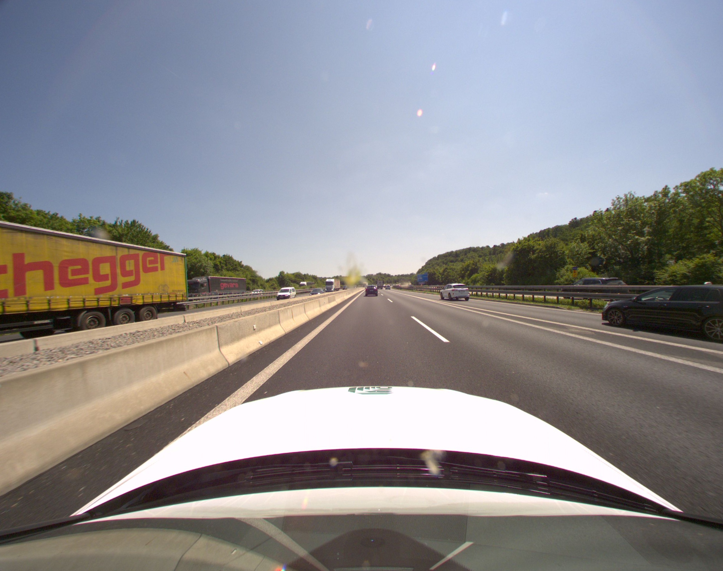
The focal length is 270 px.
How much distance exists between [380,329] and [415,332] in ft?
4.17

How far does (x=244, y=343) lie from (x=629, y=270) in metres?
64.3

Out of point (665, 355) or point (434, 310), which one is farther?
point (434, 310)

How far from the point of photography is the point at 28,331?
9.01m

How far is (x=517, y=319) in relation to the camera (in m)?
11.8

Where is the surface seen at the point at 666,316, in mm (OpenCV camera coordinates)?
(8772, 948, 7916)

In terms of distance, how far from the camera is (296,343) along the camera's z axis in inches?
288

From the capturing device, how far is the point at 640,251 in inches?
1717

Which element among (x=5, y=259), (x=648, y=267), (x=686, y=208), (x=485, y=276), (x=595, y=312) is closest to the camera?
(x=5, y=259)

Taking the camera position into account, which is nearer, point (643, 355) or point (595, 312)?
point (643, 355)

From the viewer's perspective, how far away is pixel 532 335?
794cm

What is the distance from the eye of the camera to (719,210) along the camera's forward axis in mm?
44279

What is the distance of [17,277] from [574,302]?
2623 cm

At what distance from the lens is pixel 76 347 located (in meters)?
4.72

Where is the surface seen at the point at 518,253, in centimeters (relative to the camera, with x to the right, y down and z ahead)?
(2806, -548, 4997)

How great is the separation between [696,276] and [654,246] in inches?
425

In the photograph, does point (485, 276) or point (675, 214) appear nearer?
point (675, 214)

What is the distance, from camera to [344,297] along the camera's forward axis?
30.6 meters

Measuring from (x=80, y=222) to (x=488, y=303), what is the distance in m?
60.0

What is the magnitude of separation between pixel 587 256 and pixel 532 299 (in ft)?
135

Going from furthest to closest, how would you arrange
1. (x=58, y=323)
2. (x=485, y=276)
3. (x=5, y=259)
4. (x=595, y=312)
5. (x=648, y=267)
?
1. (x=485, y=276)
2. (x=648, y=267)
3. (x=595, y=312)
4. (x=58, y=323)
5. (x=5, y=259)

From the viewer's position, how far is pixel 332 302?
67.8 feet

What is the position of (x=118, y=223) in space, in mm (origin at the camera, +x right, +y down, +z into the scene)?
(-44165, -10649, 48162)
